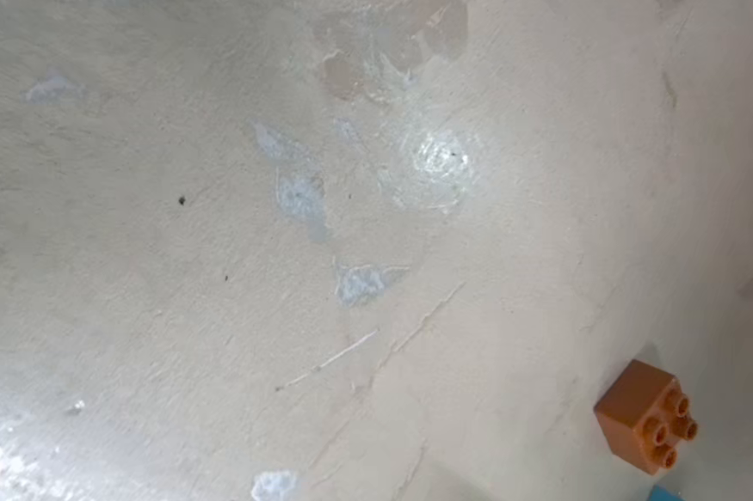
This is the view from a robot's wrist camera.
Operator: Drag the orange-brown brick at pixel (x=640, y=411) horizontally toward the nearest side edge of the frame. Which of its sides is at the back, right or left?
Robot: Left
Operator: Of the right or left border of the picture, which does the orange-brown brick at pixel (x=640, y=411) sit nearer to?
Robot: Right
